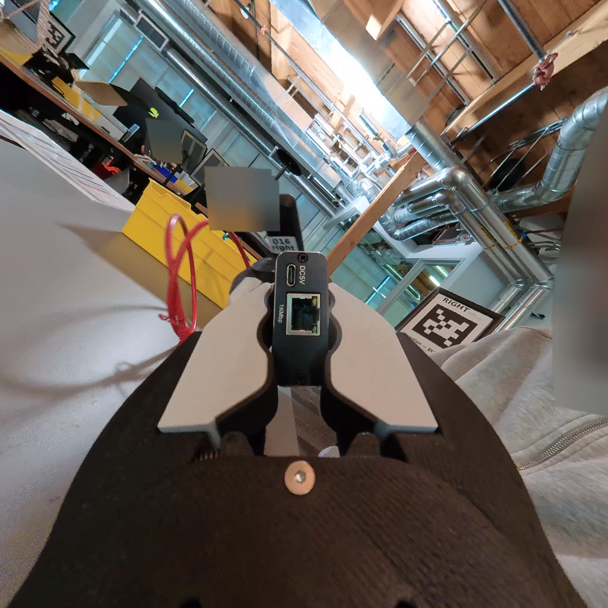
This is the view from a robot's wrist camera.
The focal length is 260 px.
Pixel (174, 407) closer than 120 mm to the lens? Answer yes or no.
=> yes
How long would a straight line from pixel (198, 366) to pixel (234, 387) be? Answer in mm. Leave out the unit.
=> 15
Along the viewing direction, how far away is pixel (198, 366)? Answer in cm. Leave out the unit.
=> 7.9
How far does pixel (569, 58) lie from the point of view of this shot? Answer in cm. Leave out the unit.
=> 163.8
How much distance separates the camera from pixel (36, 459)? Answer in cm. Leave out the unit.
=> 11.3
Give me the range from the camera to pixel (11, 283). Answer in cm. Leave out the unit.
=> 18.2
